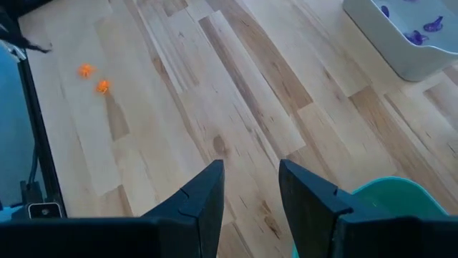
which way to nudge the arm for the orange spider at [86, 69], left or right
Left.

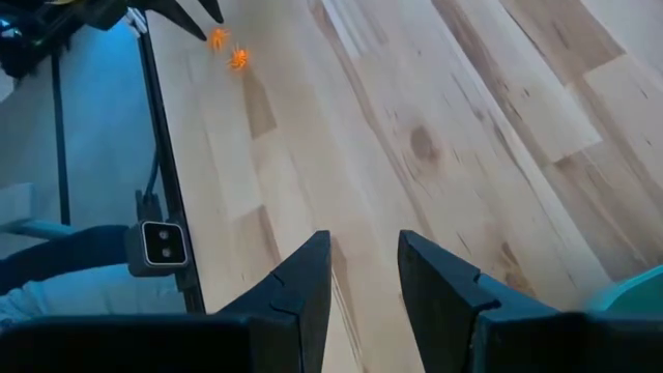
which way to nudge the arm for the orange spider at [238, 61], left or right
Left.

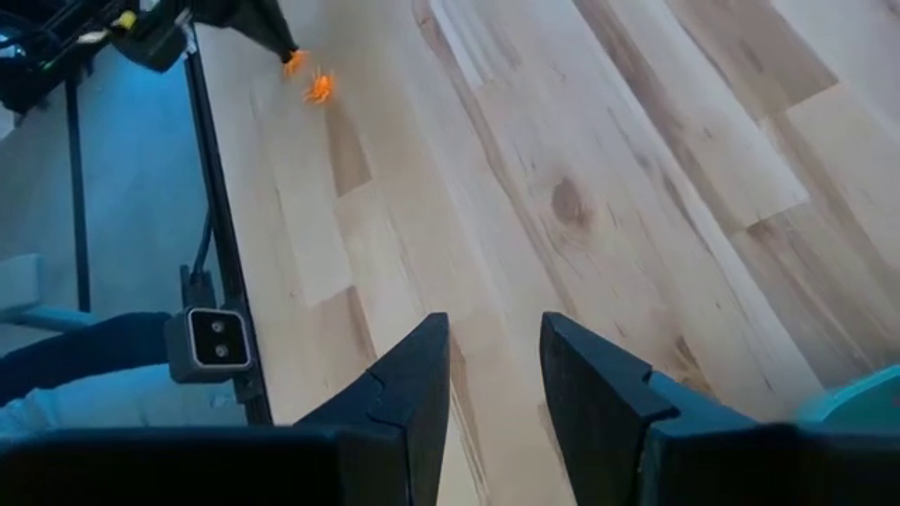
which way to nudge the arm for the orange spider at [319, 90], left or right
Left.

